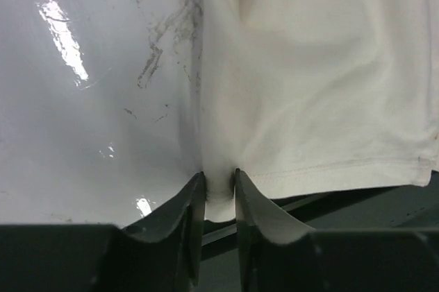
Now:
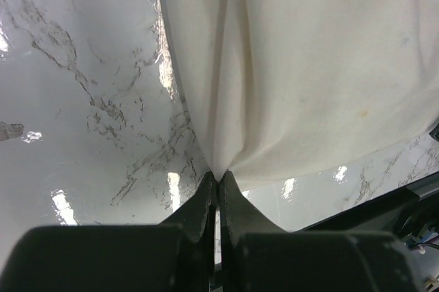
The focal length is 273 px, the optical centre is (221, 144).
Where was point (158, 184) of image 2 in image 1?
[188, 59]
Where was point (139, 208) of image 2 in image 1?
[172, 94]
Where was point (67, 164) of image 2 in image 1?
[81, 22]
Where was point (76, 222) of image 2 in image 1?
[104, 108]
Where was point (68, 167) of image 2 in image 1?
[83, 27]
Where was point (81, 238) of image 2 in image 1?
on the gripper
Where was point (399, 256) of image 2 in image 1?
on the gripper
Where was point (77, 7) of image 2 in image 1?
out of view
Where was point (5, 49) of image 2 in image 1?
out of view
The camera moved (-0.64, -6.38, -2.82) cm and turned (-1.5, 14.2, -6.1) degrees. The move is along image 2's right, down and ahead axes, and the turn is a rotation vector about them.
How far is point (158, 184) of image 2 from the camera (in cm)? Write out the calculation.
In image 1: (188, 59)
Lens distortion: small
With the camera's turn undone = (188, 59) rotated by (1.5, -14.2, 6.1) degrees = (126, 39)
Parallax in y = 39 - 184 = -145 px
Pixels from centre = 39 - 144 = -105 px
Depth = (focal length * move down - pixels from centre * move ahead) / parallax = (273 * (-6.38) - (-105) * (-2.82)) / (-145) = (-1741.74 - 296.1) / (-145) = -2037.84 / (-145) = 14.1 cm
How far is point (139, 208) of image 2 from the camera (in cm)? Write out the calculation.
In image 1: (172, 94)
Lens distortion: small
With the camera's turn undone = (172, 94) rotated by (1.5, -14.2, 6.1) degrees = (104, 73)
Parallax in y = 73 - 208 = -135 px
Pixels from centre = 73 - 144 = -71 px
Depth = (focal length * move down - pixels from centre * move ahead) / parallax = (273 * (-6.38) - (-71) * (-2.82)) / (-135) = (-1741.74 - 200.22) / (-135) = -1941.96 / (-135) = 14.4 cm
